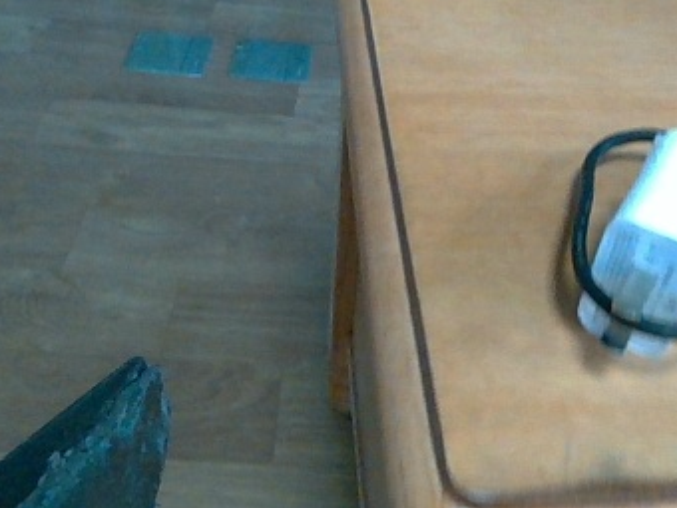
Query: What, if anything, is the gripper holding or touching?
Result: The gripper does not appear to be holding or touching anything.
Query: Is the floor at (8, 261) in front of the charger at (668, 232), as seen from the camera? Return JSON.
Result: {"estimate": false}
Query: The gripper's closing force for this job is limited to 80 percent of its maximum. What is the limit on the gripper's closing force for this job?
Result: 80 percent of maximum
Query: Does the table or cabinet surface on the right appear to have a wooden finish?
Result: Yes, it does.
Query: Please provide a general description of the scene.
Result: A light wooden surface with a rounded edge and a dark trim line occupies the right side of the view, and a white device with a dark cable rests upon it. To the left, a wood-patterned floor is visible below, with two blue-green rectangular patches near the top. A dark, worn-looking pointed object protrudes from the lower left corner.
